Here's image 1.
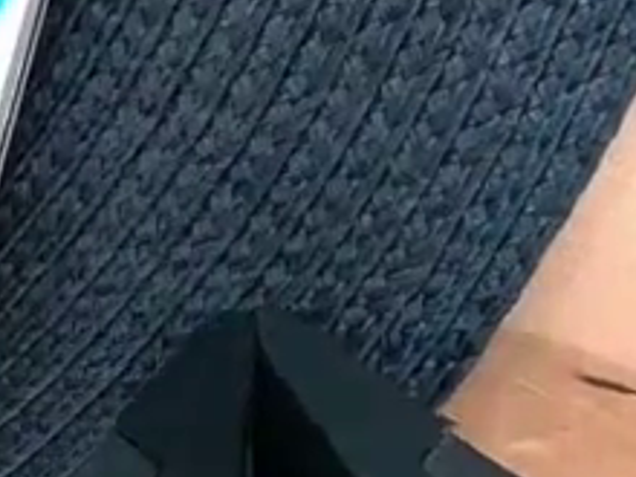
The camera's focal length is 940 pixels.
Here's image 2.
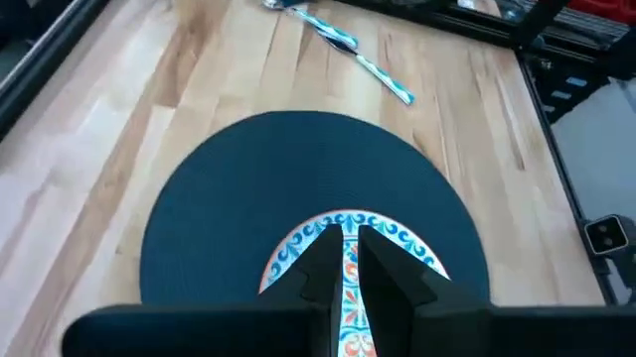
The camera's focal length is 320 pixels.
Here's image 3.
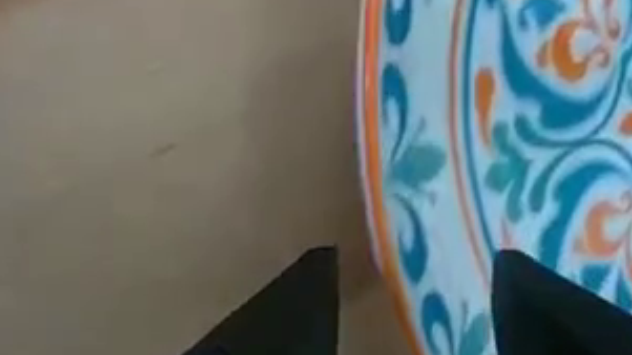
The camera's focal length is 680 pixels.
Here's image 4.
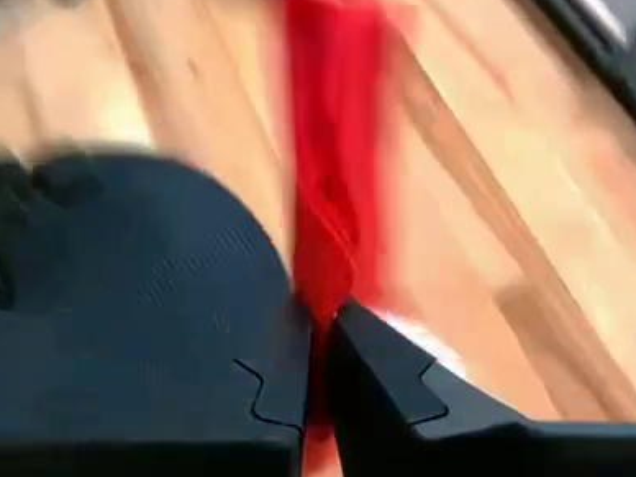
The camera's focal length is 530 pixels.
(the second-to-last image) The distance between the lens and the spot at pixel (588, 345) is 0.071 meters.
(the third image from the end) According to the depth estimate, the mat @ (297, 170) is 0.396 meters from the camera.
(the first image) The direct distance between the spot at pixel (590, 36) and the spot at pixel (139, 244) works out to 0.056 meters.
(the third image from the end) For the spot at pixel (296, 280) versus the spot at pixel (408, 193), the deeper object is the spot at pixel (408, 193).
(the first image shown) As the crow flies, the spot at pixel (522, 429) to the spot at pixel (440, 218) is 0.027 meters.
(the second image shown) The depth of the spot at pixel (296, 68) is 0.493 meters.
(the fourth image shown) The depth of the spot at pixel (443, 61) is 0.438 meters.
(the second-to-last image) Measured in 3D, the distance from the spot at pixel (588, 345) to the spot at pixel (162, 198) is 0.065 meters.
